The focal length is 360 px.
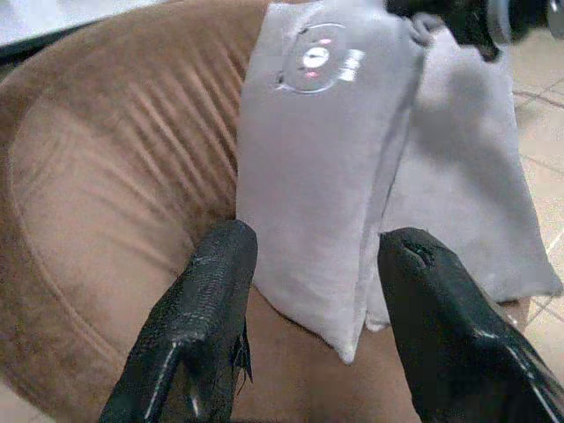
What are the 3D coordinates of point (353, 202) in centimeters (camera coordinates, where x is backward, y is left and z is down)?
(-38.6, -7.3, -1.0)

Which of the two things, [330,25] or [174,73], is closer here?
[330,25]

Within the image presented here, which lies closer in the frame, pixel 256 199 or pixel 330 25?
pixel 330 25

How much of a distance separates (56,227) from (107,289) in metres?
0.089

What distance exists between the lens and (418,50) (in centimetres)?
32.4

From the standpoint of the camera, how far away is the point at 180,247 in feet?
1.980

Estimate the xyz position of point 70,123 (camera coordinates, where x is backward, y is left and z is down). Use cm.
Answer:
(-47.6, 28.7, -11.7)

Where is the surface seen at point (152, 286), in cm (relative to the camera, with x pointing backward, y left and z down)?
(-49.6, 18.3, 10.3)

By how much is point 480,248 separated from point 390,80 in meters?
0.252

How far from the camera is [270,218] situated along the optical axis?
1.471 ft

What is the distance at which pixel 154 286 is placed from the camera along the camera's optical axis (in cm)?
50.1

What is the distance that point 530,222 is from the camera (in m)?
0.465

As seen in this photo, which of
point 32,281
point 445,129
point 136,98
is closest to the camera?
point 32,281

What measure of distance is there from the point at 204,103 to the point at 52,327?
411mm

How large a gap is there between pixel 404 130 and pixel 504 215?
7.65 inches

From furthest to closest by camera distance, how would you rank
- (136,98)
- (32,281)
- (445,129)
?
1. (136,98)
2. (445,129)
3. (32,281)

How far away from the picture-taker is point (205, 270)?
2.83 inches

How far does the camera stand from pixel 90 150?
0.482 metres

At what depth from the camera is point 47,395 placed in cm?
34.8

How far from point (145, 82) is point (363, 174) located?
38.7cm

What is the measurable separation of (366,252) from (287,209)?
0.105 metres

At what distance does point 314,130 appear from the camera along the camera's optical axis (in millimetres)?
379

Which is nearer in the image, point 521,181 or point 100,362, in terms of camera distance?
point 100,362
